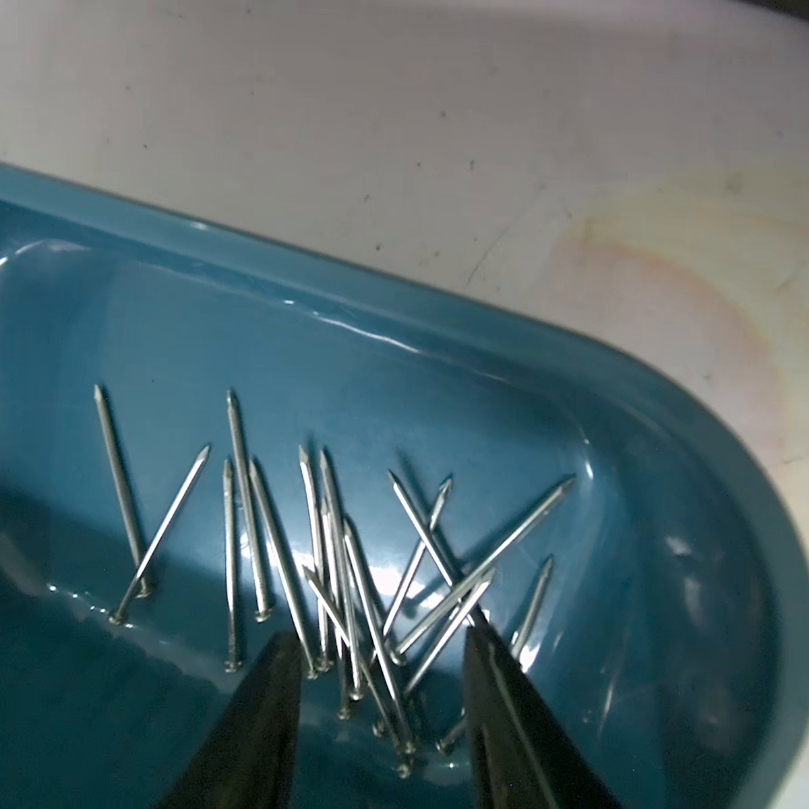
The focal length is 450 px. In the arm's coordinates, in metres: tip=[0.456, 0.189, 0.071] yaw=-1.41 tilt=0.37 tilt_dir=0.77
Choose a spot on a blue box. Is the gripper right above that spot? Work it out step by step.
Blue box: pixel (718, 491)
Going straight down, the gripper lands at: (412, 543)
Offset right in the image ≈ 0.052 m
Offset up in the image ≈ 0.043 m
Image right, in the arm's axes = (cos(yaw), sin(yaw)) = (cos(-1.41), sin(-1.41)) = (0.160, -0.987)
Image up, in the arm's axes = (-sin(yaw), cos(yaw)) = (0.987, 0.160)
Move = offset right * image right + offset up * image up = 0.052 * (0.160, -0.987) + 0.043 * (0.987, 0.160) = (0.051, -0.044) m
Target = tip + move = (0.456, 0.189) + (0.051, -0.044) = (0.507, 0.145) m
Distance to move = sqrt(0.051^2 + (-0.044)^2) = 0.067 m
Lined up (within 0.02 m)? 0.067 >= 0.02, so no
